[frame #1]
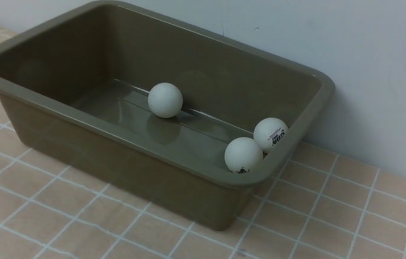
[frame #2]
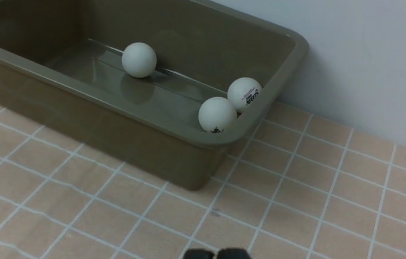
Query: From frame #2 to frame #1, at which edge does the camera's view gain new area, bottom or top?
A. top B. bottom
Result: A
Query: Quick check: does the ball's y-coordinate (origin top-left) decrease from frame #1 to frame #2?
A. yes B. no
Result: A
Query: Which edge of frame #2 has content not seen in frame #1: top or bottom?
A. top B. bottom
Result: B
